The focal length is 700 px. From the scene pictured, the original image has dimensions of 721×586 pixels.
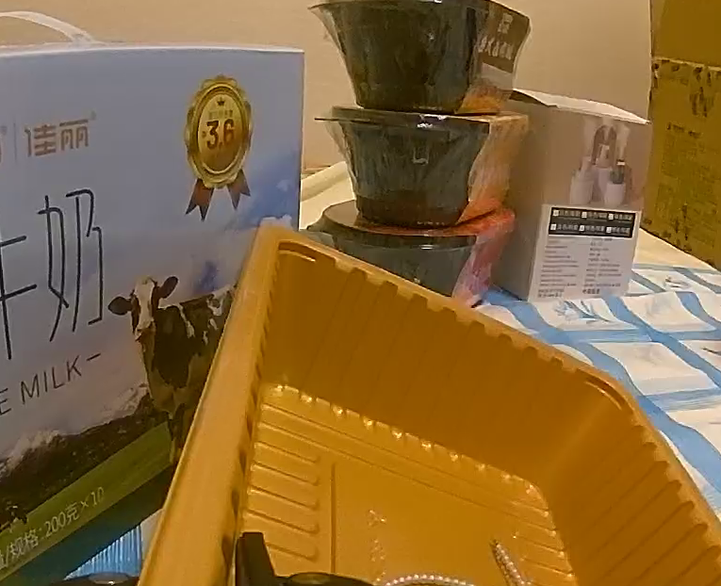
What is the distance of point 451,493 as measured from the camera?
313mm

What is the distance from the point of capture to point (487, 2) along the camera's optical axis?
47.2 centimetres

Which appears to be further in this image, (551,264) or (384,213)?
(551,264)

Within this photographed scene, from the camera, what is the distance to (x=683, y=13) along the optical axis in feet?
3.019

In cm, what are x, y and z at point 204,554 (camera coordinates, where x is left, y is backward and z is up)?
(2.9, -12.4, -4.9)

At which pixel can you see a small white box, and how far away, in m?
[579, 200], 0.630 m

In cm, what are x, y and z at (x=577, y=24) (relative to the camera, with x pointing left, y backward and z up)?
(-43.3, -123.9, 51.4)

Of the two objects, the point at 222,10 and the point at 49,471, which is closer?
the point at 49,471

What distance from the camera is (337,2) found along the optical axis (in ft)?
1.559

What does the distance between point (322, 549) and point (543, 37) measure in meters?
1.203

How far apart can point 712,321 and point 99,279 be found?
62.9 centimetres

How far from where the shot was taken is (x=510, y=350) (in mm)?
343

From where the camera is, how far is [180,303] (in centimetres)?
28.3

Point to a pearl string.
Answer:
(511,577)

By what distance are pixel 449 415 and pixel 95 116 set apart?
218mm

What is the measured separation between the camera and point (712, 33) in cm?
87.6

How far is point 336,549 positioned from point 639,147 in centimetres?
54.5

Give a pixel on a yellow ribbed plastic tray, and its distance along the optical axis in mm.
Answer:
(429, 364), 338 mm

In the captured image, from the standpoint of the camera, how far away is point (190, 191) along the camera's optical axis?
27.5 cm

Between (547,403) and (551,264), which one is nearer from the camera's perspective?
(547,403)
